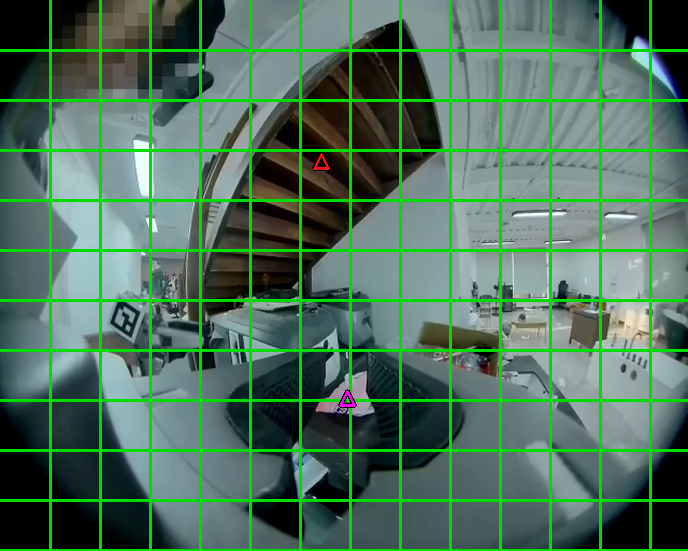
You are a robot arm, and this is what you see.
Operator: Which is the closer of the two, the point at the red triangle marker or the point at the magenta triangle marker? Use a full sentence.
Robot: In this photo, of the point at the red triangle marker and the point at the magenta triangle marker, the one closer to the camera is the point at the magenta triangle marker.
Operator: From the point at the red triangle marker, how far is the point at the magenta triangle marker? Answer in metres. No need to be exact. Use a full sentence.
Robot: From the point at the red triangle marker to the point at the magenta triangle marker it is 1.3 meters.
